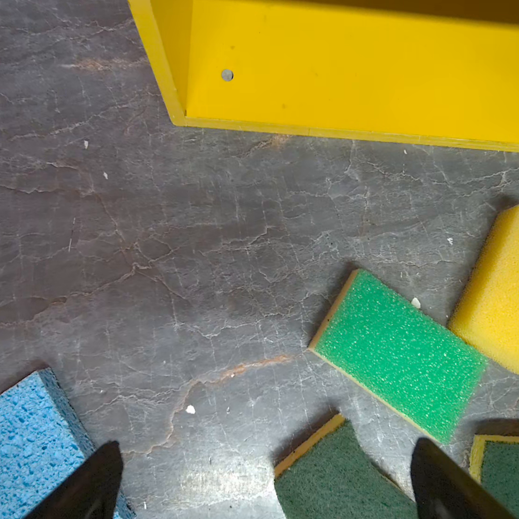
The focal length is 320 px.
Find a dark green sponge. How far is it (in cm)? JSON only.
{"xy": [351, 515], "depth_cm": 21.1}
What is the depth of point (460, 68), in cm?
26.8
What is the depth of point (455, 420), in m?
0.23
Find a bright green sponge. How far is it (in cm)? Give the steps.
Pixel: (414, 365)
Endpoints: (332, 306), (466, 402)
Span in the image = √((466 - 332)² + (402 - 306)²) = 165 px
Actual span ≈ 11.7 cm
Depth = focal length · actual span / span in the image = 320 · 11.7 / 165 = 22.7 cm
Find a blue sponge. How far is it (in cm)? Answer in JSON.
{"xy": [15, 448], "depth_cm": 20.9}
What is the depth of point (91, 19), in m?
0.26
